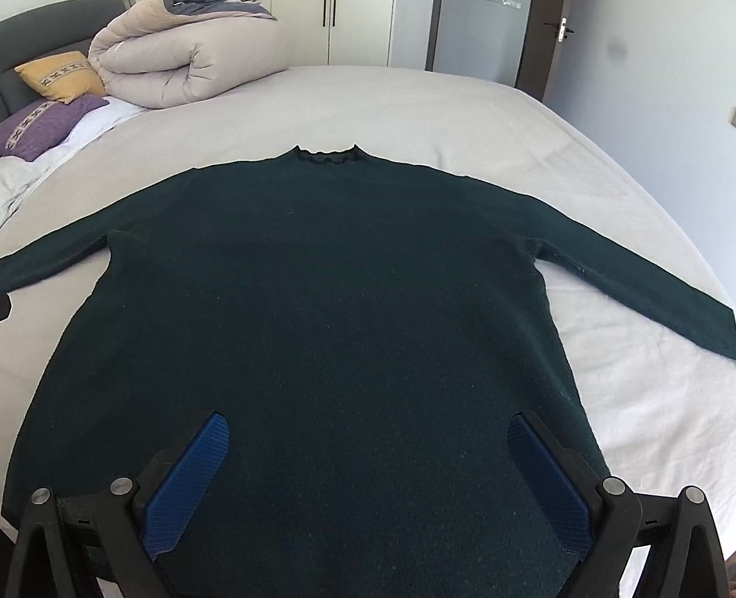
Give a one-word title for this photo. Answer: Sweater
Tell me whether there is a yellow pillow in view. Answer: Yes, there is one.
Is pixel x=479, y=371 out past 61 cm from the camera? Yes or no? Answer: No.
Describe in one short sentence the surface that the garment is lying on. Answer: It is spread out on a bed with a pale cover.
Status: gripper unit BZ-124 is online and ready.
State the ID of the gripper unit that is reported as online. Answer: The gripper unit's ID is BZ-124.
